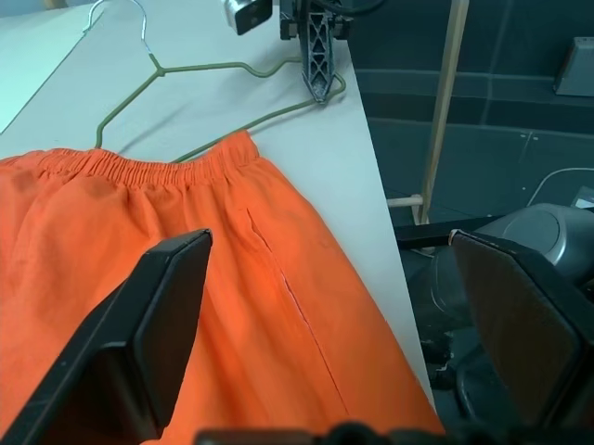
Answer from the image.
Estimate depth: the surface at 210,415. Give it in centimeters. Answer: 15.3 centimeters
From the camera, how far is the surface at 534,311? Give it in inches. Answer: 2.7 inches
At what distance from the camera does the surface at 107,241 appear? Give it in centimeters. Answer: 22.4 centimeters
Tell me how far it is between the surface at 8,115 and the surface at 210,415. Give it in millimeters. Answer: 429 millimeters
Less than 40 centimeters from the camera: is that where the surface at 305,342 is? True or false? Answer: True
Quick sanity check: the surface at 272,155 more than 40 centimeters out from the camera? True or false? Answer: False
